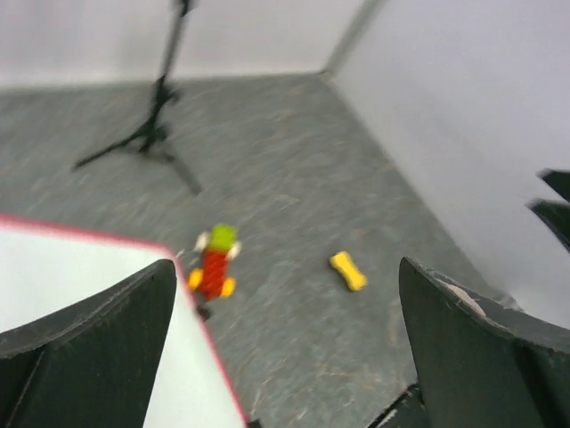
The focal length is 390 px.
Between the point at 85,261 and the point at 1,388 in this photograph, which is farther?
the point at 85,261

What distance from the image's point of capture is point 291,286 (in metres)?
0.62

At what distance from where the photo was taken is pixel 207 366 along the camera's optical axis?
454 mm

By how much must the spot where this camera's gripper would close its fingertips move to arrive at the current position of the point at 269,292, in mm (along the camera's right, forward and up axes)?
(-24, 450, -104)

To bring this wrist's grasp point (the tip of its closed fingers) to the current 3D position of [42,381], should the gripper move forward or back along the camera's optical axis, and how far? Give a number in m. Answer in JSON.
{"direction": "back", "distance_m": 0.078}

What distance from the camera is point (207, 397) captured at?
16.69 inches

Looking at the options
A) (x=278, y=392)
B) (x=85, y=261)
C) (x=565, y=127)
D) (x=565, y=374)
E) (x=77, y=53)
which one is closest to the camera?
(x=565, y=374)

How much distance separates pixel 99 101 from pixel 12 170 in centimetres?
19.4

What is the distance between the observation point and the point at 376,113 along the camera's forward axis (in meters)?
1.00

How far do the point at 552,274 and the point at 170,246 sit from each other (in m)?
0.76

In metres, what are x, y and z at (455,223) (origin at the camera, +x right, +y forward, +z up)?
(0.405, 0.905, -0.022)

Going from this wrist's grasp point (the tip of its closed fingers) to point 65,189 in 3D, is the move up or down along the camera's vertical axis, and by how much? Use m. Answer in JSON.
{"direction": "up", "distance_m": 0.054}

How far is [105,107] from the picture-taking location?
2.153 feet

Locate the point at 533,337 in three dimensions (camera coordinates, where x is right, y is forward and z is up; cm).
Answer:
(4.5, 6.8, -2.2)

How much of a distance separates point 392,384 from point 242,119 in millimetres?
565

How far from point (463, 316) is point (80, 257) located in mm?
395

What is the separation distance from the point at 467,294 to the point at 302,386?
49.5 cm

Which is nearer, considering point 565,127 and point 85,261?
point 85,261

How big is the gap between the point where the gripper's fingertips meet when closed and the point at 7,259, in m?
0.28

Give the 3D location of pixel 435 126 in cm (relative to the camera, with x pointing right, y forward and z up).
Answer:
(35.0, 88.9, 20.4)

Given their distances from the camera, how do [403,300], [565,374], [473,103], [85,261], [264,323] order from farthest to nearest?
[473,103] > [264,323] > [85,261] > [403,300] > [565,374]

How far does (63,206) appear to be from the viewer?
53.2 centimetres

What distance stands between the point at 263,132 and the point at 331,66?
0.38 m

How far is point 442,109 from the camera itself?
2.847 ft

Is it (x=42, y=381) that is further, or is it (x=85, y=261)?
(x=85, y=261)

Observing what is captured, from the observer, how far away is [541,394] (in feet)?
0.19

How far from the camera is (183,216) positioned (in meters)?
0.61
